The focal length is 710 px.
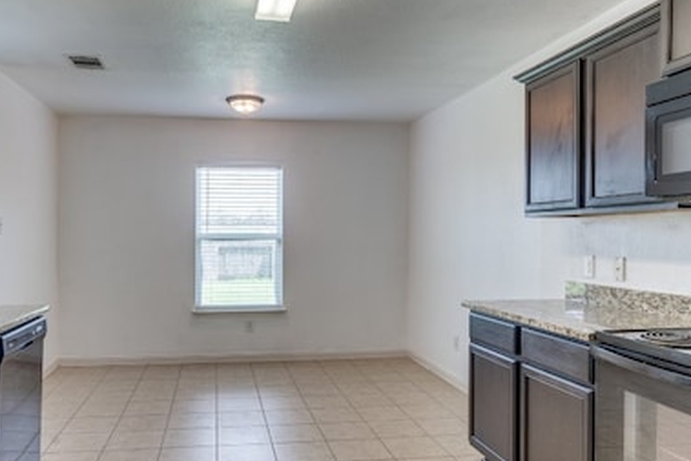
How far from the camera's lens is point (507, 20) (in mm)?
3779

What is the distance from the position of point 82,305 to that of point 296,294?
204 centimetres

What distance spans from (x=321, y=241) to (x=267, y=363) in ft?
4.40

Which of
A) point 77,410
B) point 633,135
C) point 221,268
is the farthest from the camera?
point 221,268

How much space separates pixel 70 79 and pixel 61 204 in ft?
6.12

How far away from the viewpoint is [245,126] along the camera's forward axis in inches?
279

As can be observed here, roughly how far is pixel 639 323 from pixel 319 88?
3449mm

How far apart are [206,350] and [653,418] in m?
5.51

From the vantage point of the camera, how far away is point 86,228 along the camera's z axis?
6892 mm

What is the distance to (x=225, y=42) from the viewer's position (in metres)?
4.31

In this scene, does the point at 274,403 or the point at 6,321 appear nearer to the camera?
the point at 6,321

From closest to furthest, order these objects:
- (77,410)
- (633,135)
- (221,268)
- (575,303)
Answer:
(633,135) < (575,303) < (77,410) < (221,268)

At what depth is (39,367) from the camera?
144 inches

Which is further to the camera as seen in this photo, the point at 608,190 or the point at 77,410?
the point at 77,410

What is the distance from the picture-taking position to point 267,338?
714 centimetres

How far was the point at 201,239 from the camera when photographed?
709 centimetres

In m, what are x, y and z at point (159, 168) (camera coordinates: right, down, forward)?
(-1.79, -0.59, 6.99)

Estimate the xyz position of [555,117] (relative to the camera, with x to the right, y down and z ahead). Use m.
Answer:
(1.02, -0.55, 3.42)

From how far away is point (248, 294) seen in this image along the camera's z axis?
7176 mm

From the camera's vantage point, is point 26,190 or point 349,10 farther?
point 26,190

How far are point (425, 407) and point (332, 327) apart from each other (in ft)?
7.51

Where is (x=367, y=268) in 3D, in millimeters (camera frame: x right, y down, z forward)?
(231, 402, 7308)

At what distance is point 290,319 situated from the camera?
717 centimetres
